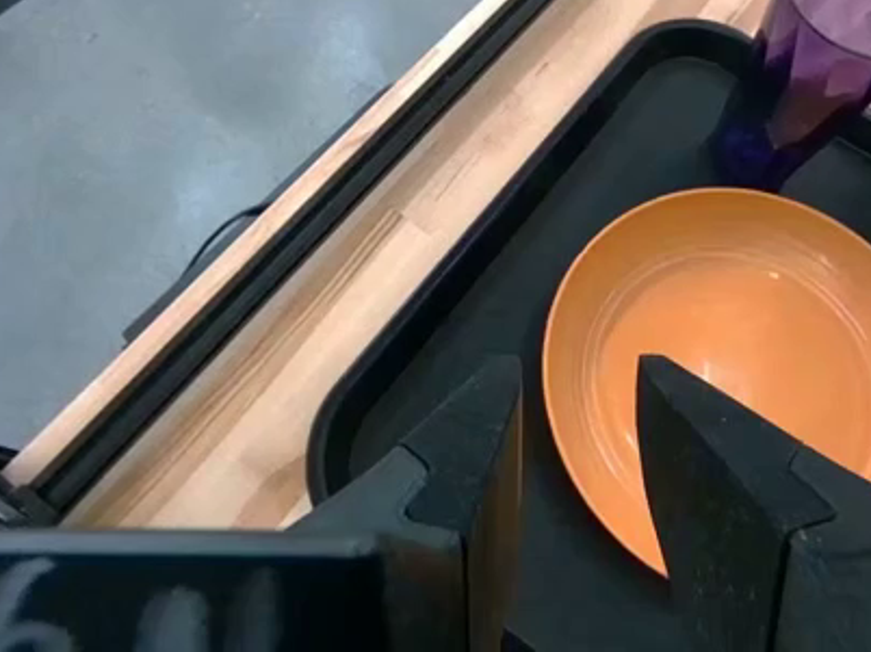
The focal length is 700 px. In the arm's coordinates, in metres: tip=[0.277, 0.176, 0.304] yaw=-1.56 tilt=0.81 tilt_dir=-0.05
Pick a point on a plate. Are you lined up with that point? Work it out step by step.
Plate: at (726, 282)
Going straight down, the gripper lands at: (505, 553)
Offset right in the image ≈ 0.145 m
Offset up in the image ≈ 0.168 m
Image right, in the arm's axes = (cos(yaw), sin(yaw)) = (cos(-1.56), sin(-1.56)) = (0.011, -1.000)
Image up, in the arm's axes = (-sin(yaw), cos(yaw)) = (1.000, 0.011)
Move = offset right · image right + offset up · image up = 0.145 · (0.011, -1.000) + 0.168 · (1.000, 0.011) = (0.170, -0.143) m
New position = tip + move = (0.277, 0.176) + (0.170, -0.143) = (0.447, 0.033) m
Length of the move = √(0.170² + (-0.143)²) = 0.222 m
Lined up (within 0.02 m)? 0.222 ≥ 0.02, so no
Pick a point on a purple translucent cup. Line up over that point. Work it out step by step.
Purple translucent cup: at (856, 20)
Going straight down, the gripper lands at: (505, 553)
Offset right in the image ≈ 0.192 m
Offset up in the image ≈ 0.274 m
Image right, in the arm's axes = (cos(yaw), sin(yaw)) = (cos(-1.56), sin(-1.56)) = (0.011, -1.000)
Image up, in the arm's axes = (-sin(yaw), cos(yaw)) = (1.000, 0.011)
Move = offset right · image right + offset up · image up = 0.192 · (0.011, -1.000) + 0.274 · (1.000, 0.011) = (0.276, -0.189) m
New position = tip + move = (0.277, 0.176) + (0.276, -0.189) = (0.553, -0.013) m
Length of the move = √(0.276² + (-0.189)²) = 0.335 m
Already lined up (within 0.02 m)? 0.335 ≥ 0.02, so no
